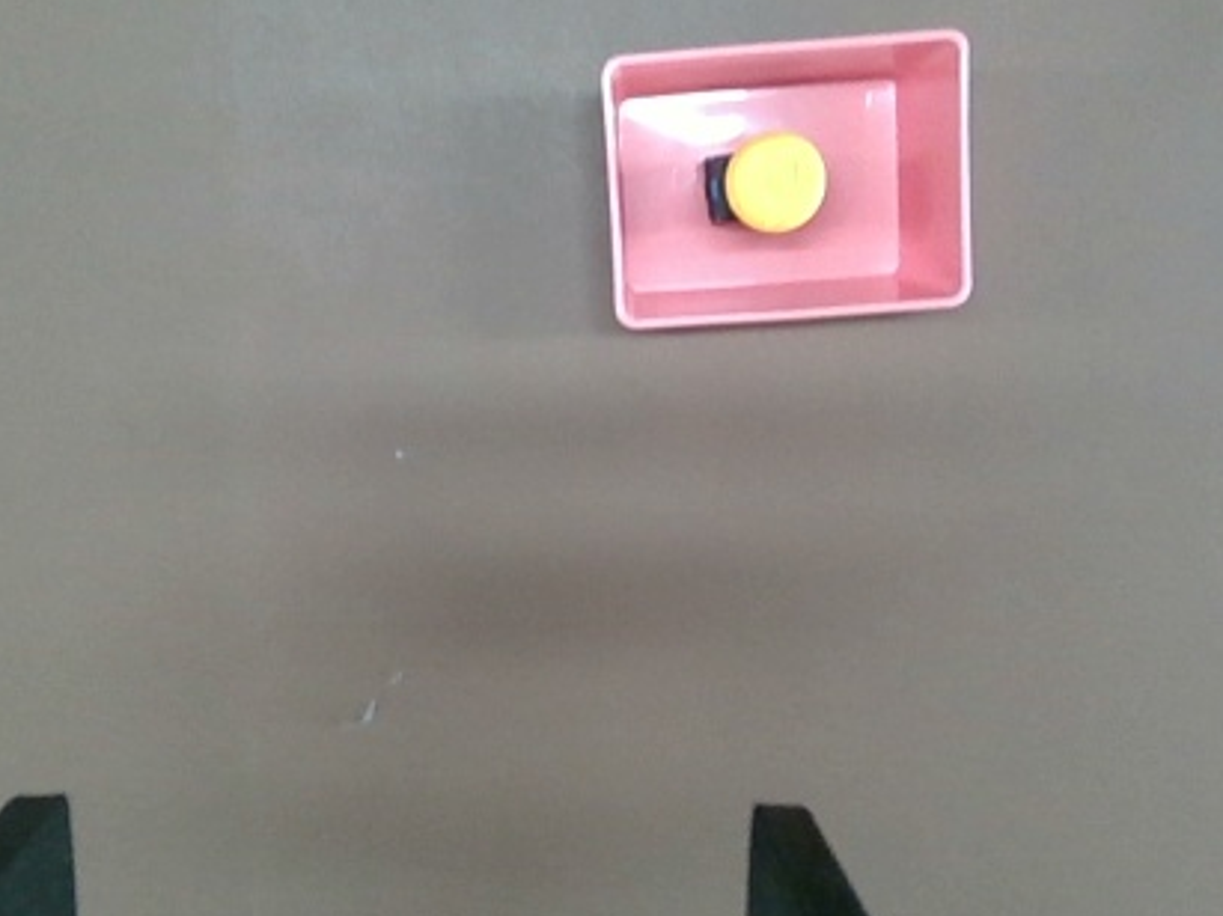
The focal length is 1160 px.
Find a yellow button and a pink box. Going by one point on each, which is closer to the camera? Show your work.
Yellow button: at (778, 173), depth ≈ 44.8 cm
Pink box: at (879, 99), depth ≈ 51.7 cm
Comparison: 44.8 < 51.7
Closer to the camera: yellow button
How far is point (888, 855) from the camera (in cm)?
58.0
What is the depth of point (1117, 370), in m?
0.535
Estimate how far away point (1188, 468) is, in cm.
54.1
